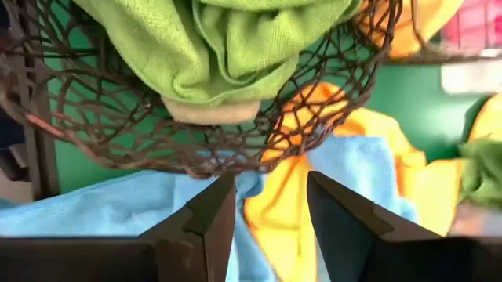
<question>How far is the green towel at pixel [481, 176] laterally from where the fingertips are?
[1] right 30 centimeters
[2] left 30 centimeters</question>
<answer>[1]</answer>
<question>Say the depth of the green towel at pixel [481, 176].
[1] 33 centimeters
[2] 15 centimeters</question>
<answer>[1]</answer>
